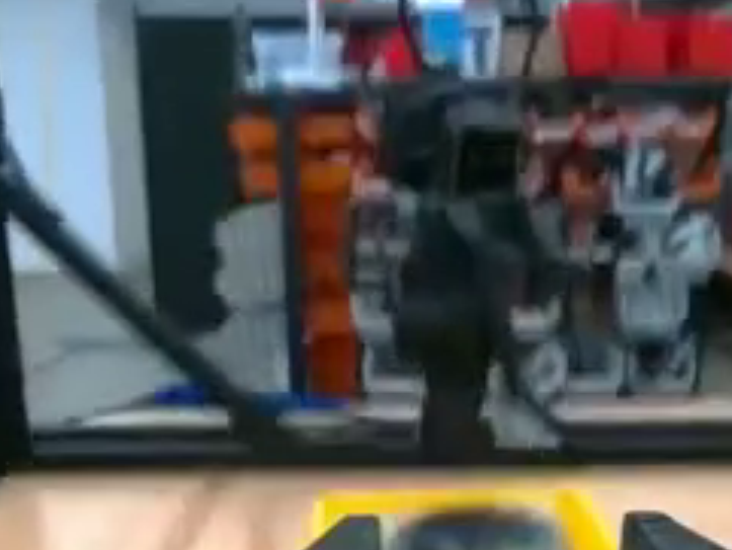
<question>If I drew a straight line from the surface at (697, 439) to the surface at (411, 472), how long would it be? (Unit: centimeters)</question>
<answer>It's about 23.1 centimeters.</answer>
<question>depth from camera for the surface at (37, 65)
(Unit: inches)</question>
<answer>Around 177.5 inches.</answer>
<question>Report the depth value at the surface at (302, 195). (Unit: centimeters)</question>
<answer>283.2 centimeters or so.</answer>
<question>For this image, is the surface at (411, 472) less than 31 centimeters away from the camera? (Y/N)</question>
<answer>N.</answer>
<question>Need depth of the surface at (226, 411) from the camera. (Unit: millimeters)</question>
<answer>Estimated at 767 millimeters.</answer>
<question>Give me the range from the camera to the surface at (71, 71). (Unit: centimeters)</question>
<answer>Estimated at 451.5 centimeters.</answer>
